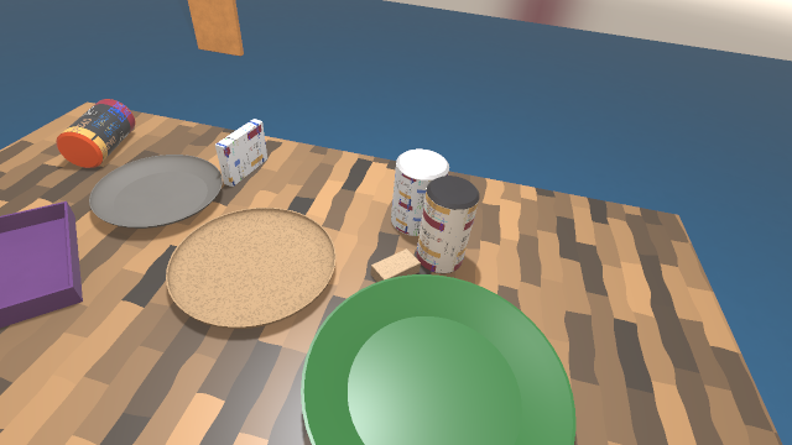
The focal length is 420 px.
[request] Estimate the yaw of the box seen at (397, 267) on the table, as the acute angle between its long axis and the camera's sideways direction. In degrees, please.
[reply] 36 degrees.
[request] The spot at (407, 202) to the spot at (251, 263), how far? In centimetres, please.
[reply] 22.5 centimetres.
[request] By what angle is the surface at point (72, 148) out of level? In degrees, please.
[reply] 90 degrees.
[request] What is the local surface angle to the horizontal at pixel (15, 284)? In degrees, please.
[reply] 0 degrees.
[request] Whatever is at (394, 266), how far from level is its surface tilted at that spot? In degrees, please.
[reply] 1 degree.
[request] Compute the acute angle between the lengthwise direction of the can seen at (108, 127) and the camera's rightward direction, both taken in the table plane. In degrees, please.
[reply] 90 degrees.
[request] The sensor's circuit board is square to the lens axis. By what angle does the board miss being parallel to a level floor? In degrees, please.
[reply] 49 degrees.
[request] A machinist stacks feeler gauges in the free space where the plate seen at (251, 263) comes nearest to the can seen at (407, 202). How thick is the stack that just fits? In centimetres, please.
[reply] 10.0 centimetres.
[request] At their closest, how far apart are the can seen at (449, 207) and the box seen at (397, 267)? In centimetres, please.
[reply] 0.8 centimetres.
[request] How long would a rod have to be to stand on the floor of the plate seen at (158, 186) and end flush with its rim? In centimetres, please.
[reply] 1.7 centimetres.
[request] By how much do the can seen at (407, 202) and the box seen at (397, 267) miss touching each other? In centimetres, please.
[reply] 4.4 centimetres.
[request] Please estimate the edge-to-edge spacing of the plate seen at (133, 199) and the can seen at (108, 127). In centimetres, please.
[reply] 4.2 centimetres.
